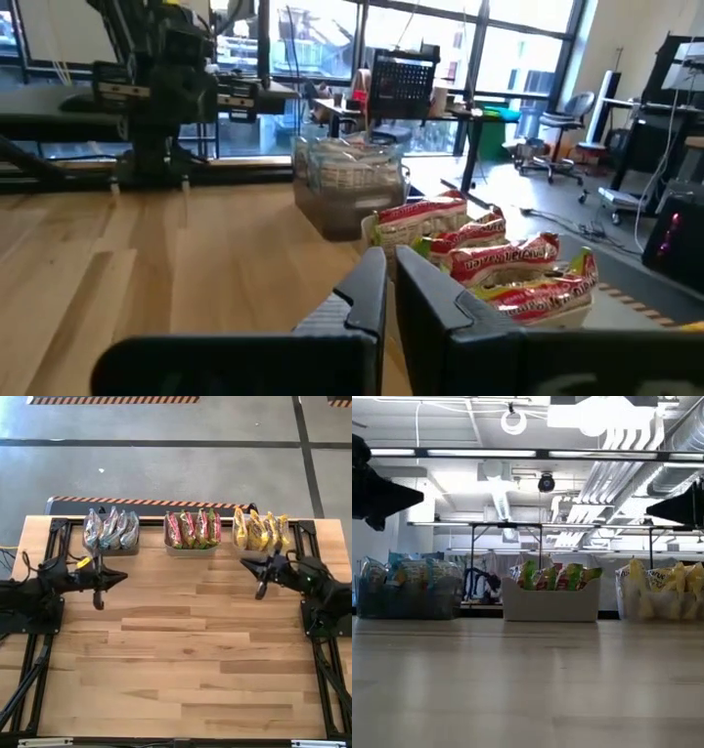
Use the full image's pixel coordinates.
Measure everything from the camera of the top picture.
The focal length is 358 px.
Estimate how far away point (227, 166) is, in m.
0.727
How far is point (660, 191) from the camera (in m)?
2.877
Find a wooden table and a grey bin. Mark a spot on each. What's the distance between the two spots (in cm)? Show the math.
Wooden table: at (144, 264), depth ~ 41.2 cm
Grey bin: at (352, 214), depth ~ 49.4 cm
Gap in the image plane ~ 24.6 cm
Depth gap = 49.4 - 41.2 = 8.2 cm
Total distance = sqrt(gap in the image plane**2 + depth gap**2) = sqrt(24.6**2 + 8.2**2) = 25.9 cm
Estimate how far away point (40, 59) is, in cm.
232.9
